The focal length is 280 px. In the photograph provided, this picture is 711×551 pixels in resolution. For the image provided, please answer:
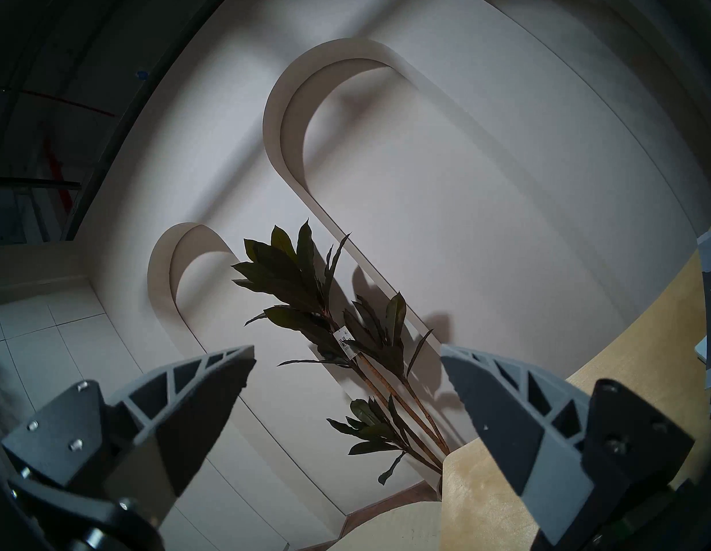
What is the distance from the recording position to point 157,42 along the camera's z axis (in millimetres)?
2413

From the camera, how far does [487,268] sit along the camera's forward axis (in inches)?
52.47

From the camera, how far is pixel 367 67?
4.472 feet

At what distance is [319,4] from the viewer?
3.948 feet

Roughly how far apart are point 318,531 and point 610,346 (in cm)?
213.2

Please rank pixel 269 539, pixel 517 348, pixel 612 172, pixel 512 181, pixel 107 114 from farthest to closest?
pixel 107 114 > pixel 269 539 > pixel 517 348 > pixel 512 181 > pixel 612 172

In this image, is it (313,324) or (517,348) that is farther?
(517,348)

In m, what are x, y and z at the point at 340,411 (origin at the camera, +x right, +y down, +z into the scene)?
(-0.091, 0.811, 1.626)

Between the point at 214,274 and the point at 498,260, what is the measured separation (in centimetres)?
167.2

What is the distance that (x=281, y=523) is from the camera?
5.533 feet

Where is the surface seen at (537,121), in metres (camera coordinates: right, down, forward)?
(0.758, -0.639, 1.034)

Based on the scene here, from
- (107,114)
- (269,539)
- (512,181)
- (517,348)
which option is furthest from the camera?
(107,114)

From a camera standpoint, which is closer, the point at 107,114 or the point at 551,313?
the point at 551,313

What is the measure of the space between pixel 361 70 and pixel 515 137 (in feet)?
2.881

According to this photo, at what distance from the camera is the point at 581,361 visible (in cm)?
125.1

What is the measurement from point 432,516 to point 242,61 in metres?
2.597

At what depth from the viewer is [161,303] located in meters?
1.792

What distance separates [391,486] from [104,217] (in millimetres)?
2713

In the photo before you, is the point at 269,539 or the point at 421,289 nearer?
the point at 421,289

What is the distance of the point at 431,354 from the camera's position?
1260mm

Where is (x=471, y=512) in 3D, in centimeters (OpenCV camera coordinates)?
(15.6, 31.8, 32.3)

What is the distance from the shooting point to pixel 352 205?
147.9cm

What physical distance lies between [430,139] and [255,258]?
1.008 metres
